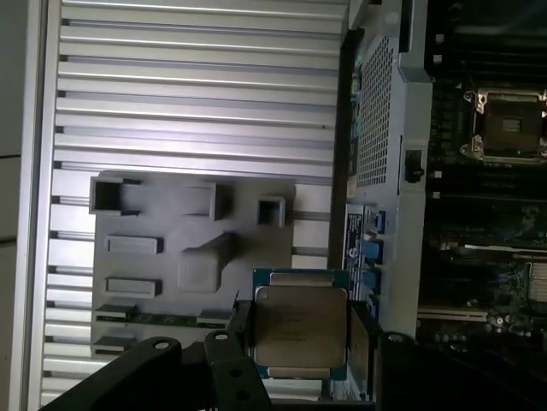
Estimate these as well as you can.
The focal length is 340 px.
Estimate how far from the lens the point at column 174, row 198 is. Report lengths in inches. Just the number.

14.6

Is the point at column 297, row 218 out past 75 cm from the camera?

No.

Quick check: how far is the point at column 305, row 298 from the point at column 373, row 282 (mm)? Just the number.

91

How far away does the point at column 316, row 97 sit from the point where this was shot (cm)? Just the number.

37.2

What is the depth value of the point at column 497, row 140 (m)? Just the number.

0.347

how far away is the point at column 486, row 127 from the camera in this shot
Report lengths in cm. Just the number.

34.7

